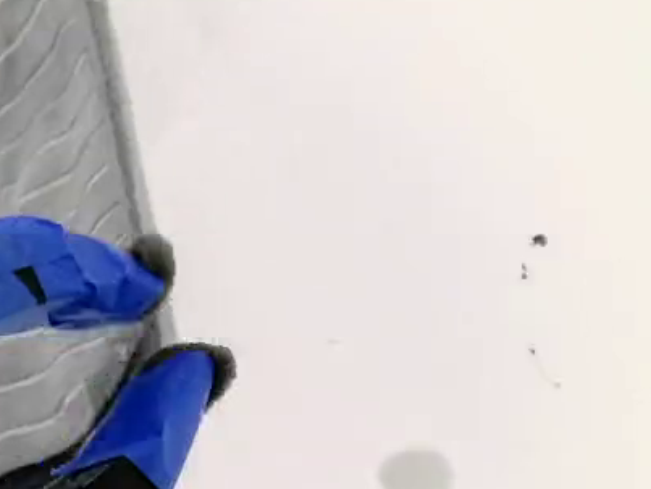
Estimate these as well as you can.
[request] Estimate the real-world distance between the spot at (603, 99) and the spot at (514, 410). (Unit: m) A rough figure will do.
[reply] 0.07
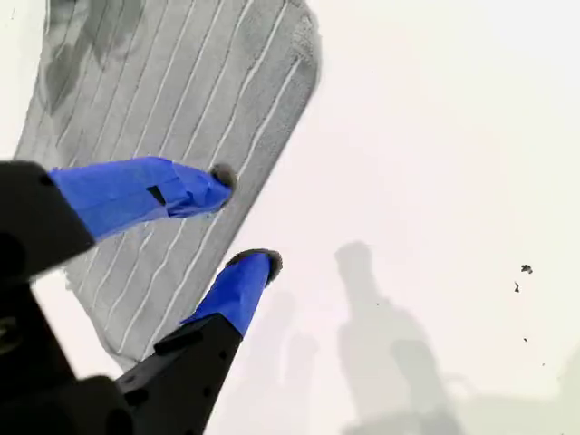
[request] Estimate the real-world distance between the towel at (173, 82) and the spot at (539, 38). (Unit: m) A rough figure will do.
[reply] 0.18
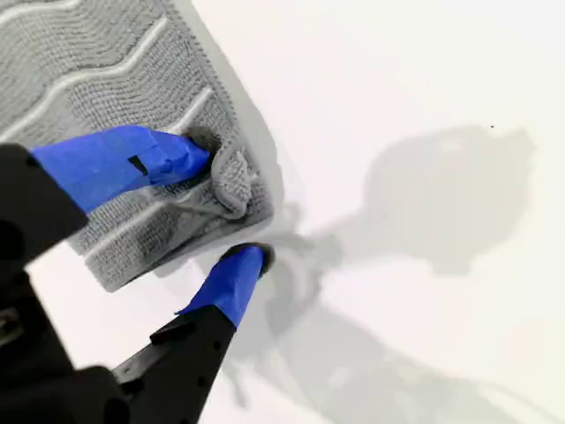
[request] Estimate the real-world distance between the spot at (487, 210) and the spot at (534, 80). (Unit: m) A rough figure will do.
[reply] 0.04
